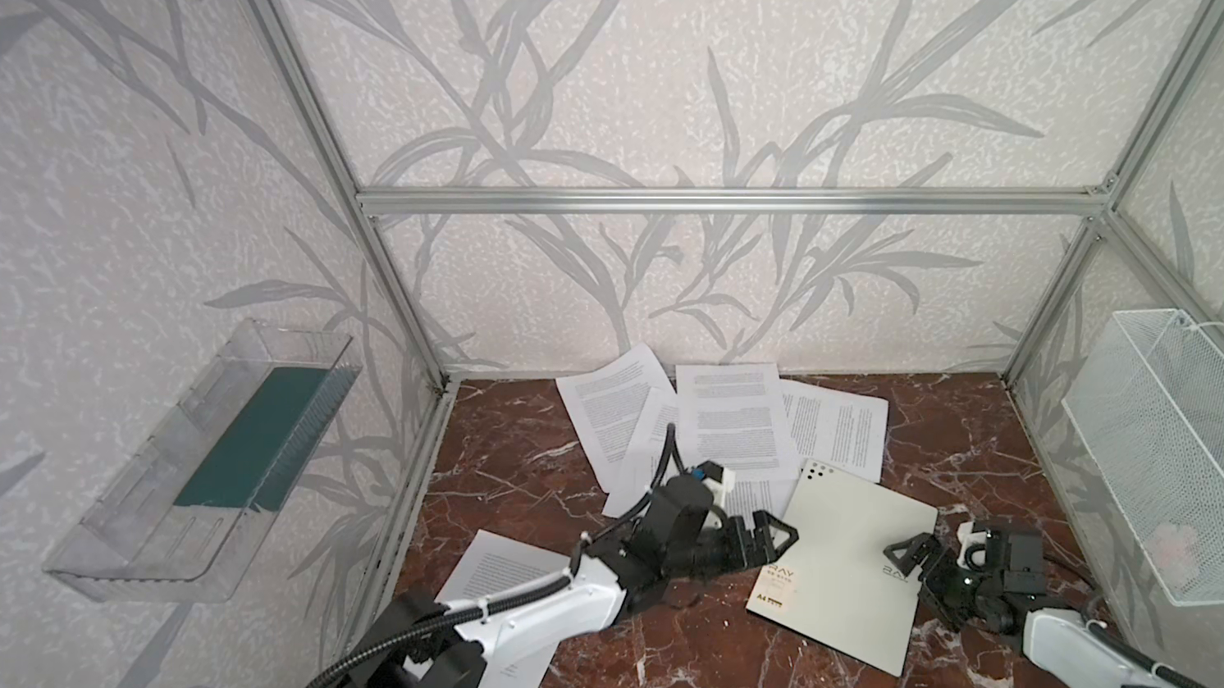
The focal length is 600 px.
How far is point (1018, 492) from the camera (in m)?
1.071
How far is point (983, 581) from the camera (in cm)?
76.9
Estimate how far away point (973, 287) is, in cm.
112.7
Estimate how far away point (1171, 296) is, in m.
0.827
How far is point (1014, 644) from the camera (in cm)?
65.7
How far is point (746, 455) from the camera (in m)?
1.109
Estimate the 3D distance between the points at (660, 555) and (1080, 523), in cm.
83.7
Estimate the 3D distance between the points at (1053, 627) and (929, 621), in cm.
32.7
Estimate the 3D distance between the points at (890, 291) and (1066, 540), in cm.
52.9
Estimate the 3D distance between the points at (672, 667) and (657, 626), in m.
0.067
